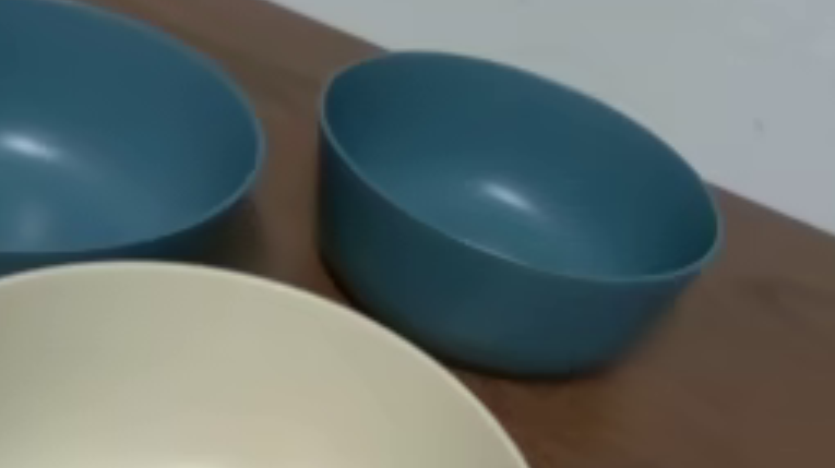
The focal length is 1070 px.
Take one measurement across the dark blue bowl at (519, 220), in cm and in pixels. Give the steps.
Actual size ~ 13.2 cm
Edge pixels: (322, 154), (678, 287)
Apparent size = sqrt((678 - 322)**2 + (287 - 154)**2) = 380 px
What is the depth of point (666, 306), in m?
0.392
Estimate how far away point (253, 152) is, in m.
0.363
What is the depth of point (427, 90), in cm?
47.5
